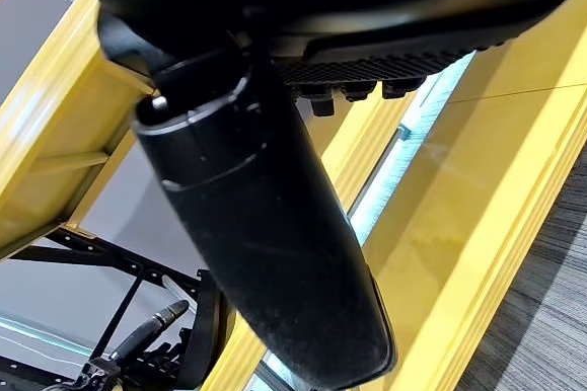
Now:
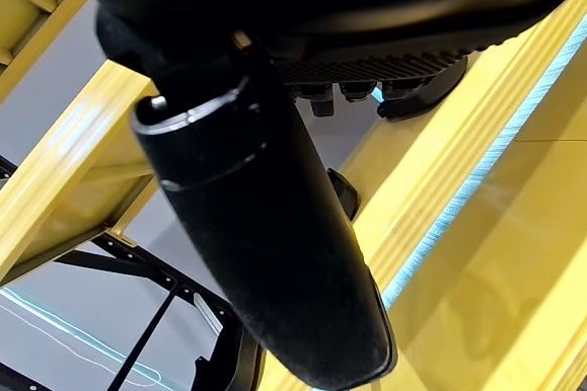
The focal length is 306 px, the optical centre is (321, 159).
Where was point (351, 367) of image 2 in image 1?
on the gripper
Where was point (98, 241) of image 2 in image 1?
[53, 236]
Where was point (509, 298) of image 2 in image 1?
[446, 237]
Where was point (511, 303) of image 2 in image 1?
[448, 240]
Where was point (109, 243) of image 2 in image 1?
[67, 238]
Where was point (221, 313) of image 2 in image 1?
[192, 291]
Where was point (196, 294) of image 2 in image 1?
[164, 276]
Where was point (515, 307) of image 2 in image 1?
[451, 243]
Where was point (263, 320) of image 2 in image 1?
on the gripper
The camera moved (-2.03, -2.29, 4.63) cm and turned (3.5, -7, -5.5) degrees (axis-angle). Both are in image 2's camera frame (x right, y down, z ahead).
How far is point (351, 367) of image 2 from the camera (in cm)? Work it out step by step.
In image 1: it moves with the camera, so can't triangulate
Estimated depth ~ 7.6 cm
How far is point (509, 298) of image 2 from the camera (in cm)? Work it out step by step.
In image 1: (446, 237)
Lens distortion: small
Corrected for the turn = (446, 237) rotated by (-3.5, 7, 5.5) degrees = (485, 277)
Disparity in x = 485 - 509 = -24 px
Pixels from centre = 485 - 321 = 164 px
Depth = (focal length * move right - pixels from centre * move ahead) / disparity = (306 * (-2.03) - 164 * 4.63) / (-24) = (-621.18 - 759.32) / (-24) = -1380.5 / (-24) = 57.5 cm
